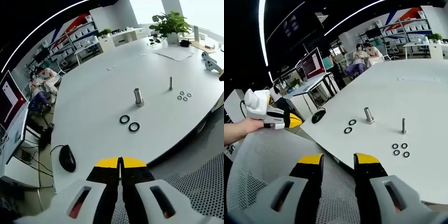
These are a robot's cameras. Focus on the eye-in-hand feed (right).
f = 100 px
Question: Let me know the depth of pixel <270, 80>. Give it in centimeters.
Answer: 445.0 centimeters.

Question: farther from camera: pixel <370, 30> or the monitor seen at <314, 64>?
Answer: Pixel <370, 30>.

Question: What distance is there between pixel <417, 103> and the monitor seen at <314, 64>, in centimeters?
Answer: 84.1 centimeters.

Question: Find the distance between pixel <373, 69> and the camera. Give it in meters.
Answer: 0.923 meters.

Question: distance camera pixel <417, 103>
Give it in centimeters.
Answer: 30.7 centimeters.

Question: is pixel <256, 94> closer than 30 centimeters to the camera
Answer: Yes.

